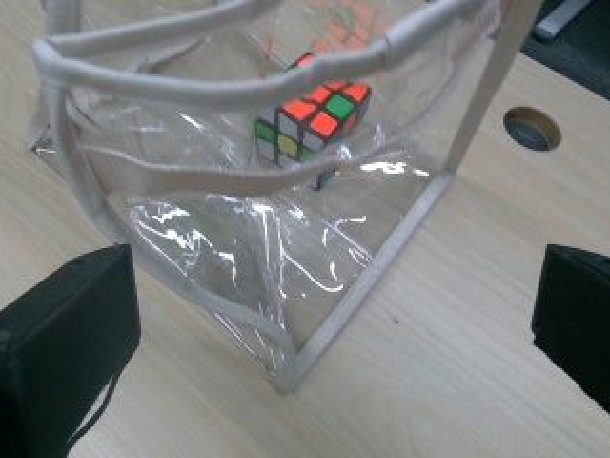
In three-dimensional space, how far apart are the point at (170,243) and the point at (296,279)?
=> 3.3 in
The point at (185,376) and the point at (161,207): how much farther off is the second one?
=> 1.9 in
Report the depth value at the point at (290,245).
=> 10.8 in
